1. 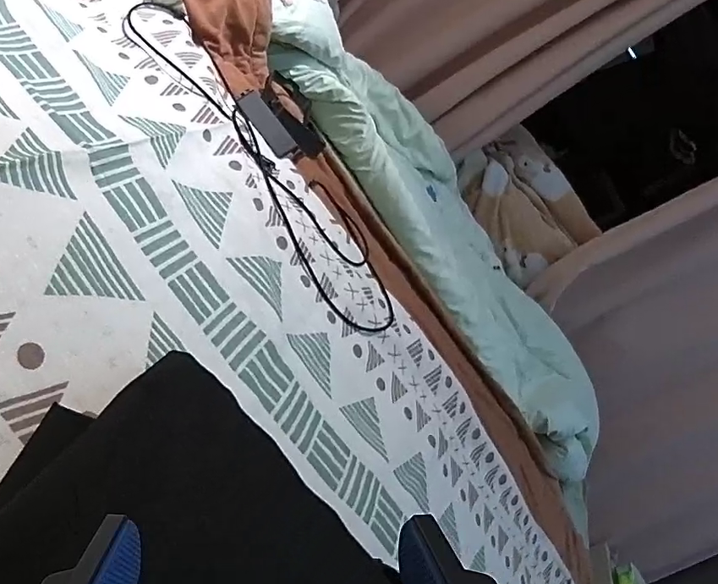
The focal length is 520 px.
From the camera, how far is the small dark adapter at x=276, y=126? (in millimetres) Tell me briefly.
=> The camera is 631 mm from the small dark adapter at x=276, y=126.
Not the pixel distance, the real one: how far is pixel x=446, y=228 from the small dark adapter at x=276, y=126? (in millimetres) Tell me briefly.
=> It comes to 585 mm.
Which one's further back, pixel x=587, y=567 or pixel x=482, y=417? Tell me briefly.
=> I'd go with pixel x=587, y=567.
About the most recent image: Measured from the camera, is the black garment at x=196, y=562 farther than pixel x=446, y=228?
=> Nope.
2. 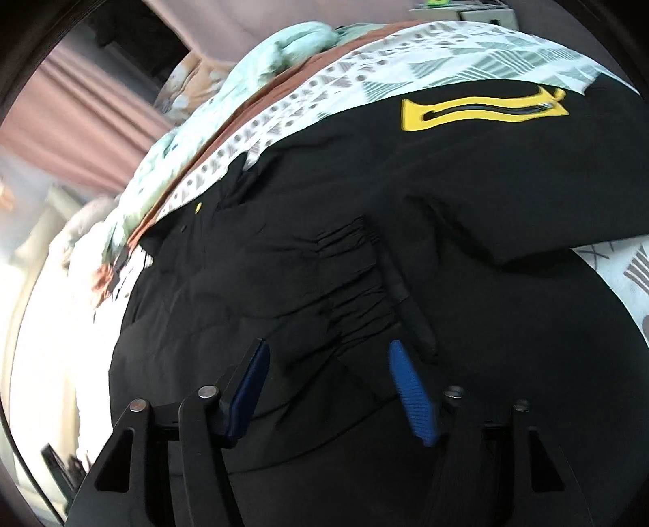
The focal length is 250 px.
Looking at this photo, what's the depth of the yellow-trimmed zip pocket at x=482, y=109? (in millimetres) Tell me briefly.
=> The yellow-trimmed zip pocket at x=482, y=109 sits about 138 mm away.
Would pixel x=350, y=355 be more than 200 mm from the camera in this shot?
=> Nope.
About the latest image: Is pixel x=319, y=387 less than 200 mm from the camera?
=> Yep.
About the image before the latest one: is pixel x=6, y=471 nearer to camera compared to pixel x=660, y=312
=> Yep.
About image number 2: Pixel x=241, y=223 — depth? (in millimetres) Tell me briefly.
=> Roughly 236 mm.
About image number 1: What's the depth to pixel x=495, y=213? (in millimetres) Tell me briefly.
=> 1427 mm, roughly.
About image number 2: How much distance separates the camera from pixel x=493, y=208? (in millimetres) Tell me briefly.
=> 102 mm from the camera.
